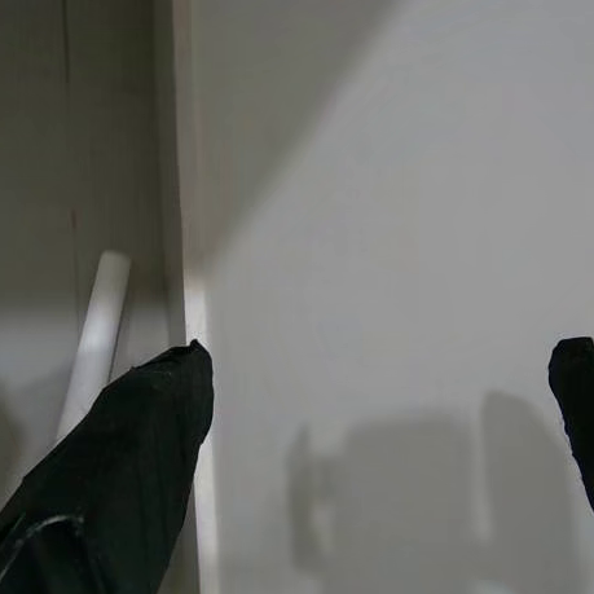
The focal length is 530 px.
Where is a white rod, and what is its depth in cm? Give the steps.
Position in the image: (96, 338)
Edge pixels: (78, 344), (114, 353)
Apparent size = sqrt((114 - 78)^2 + (353 - 344)^2) = 37 px
Physical size: about 3.4 cm
Depth = focal length * physical size / apparent size = 530 * 3.4 / 37 = 48.7 cm
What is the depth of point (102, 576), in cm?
6.3
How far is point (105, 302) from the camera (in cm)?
51.7
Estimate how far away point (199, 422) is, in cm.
9.9
